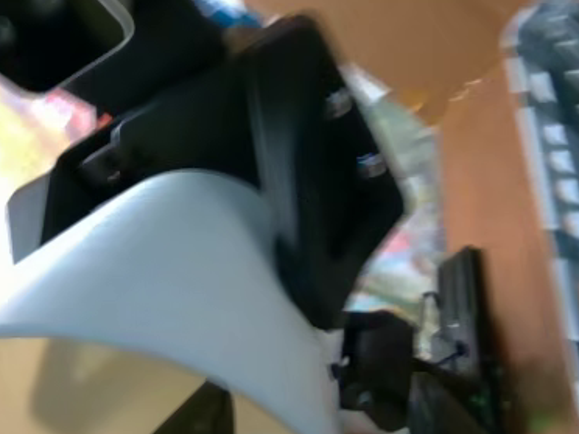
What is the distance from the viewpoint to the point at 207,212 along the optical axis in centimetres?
10.0

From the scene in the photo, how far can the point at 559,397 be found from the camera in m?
0.403

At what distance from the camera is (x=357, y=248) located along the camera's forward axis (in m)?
0.121

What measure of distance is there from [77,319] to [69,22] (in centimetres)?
10.3

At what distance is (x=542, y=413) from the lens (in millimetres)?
411

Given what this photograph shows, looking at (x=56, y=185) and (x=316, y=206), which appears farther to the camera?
(x=56, y=185)

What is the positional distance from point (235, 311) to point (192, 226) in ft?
0.070

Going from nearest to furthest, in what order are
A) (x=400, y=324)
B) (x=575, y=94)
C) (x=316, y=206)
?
(x=316, y=206) < (x=400, y=324) < (x=575, y=94)

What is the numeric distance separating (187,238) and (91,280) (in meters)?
0.020

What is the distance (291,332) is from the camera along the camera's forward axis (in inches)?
3.41

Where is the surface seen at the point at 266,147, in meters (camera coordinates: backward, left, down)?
(-0.118, 0.005, -0.016)

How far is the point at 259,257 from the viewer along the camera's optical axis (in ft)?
0.325

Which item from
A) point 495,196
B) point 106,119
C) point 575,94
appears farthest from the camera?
point 495,196

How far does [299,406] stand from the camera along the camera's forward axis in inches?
2.85

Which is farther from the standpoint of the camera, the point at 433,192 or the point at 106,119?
the point at 433,192

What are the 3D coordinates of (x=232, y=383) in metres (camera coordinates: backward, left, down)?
(-0.064, 0.007, 0.021)

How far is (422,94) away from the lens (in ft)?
2.651

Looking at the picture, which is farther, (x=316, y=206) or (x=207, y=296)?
(x=316, y=206)

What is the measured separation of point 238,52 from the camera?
0.146 meters

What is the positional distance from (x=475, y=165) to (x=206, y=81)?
1.965 feet

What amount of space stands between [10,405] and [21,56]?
8.8 centimetres

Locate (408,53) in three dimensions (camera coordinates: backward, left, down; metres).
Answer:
(-0.770, -0.183, -0.250)

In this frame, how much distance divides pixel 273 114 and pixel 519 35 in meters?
0.516
